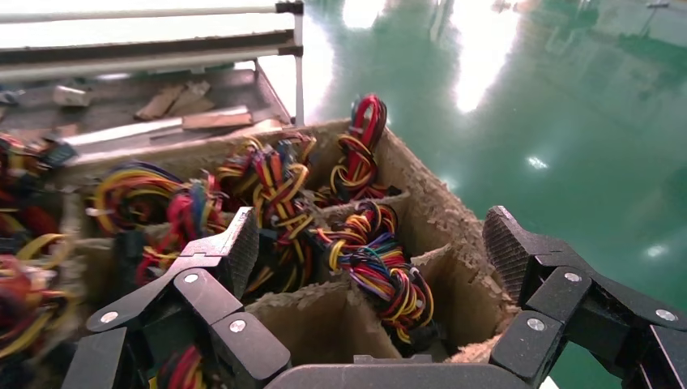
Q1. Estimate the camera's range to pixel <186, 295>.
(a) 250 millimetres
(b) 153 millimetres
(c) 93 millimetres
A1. c

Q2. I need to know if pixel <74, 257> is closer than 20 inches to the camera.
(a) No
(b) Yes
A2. b

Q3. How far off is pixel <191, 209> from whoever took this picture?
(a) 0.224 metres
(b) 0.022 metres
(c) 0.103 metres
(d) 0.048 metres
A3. a

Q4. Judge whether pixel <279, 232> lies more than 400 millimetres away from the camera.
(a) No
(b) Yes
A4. a

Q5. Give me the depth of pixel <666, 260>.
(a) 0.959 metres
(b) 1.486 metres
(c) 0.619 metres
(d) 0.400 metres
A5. b

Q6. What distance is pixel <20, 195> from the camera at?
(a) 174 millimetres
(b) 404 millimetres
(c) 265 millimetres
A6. c

